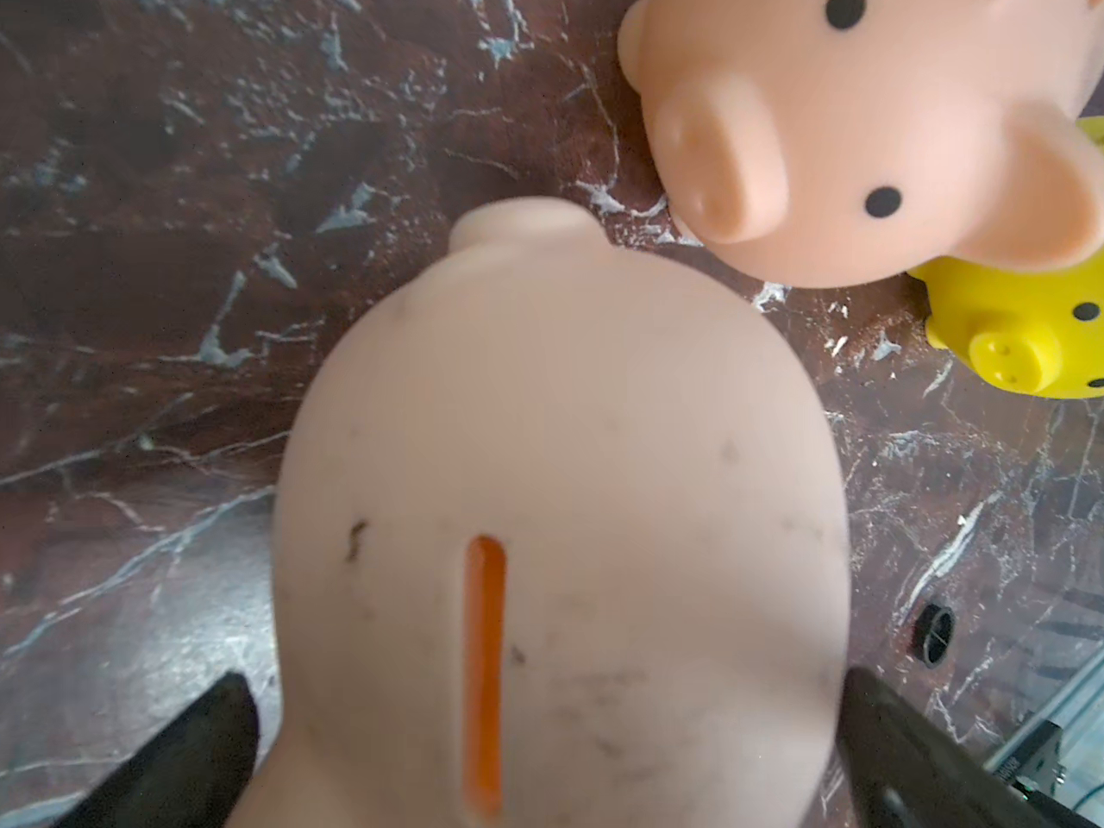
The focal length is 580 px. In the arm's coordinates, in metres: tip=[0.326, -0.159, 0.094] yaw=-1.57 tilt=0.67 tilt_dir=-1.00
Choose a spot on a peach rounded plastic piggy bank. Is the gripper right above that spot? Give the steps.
Peach rounded plastic piggy bank: pixel (868, 35)
Spot straight below the gripper: (386, 531)
Offset right in the image ≈ 0.067 m
Offset up in the image ≈ 0.106 m
Image right, in the arm's axes = (cos(yaw), sin(yaw)) = (cos(-1.57), sin(-1.57)) = (0.001, -1.000)
Image up, in the arm's axes = (-sin(yaw), cos(yaw)) = (1.000, 0.001)
Move = offset right × image right + offset up × image up = 0.067 × (0.001, -1.000) + 0.106 × (1.000, 0.001) = (0.106, -0.067) m
Target = tip + move = (0.326, -0.159) + (0.106, -0.067) = (0.432, -0.226) m
Distance to move = √(0.106² + (-0.067)²) = 0.125 m
Lined up (within 0.02 m)? 0.125 ≥ 0.02, so no
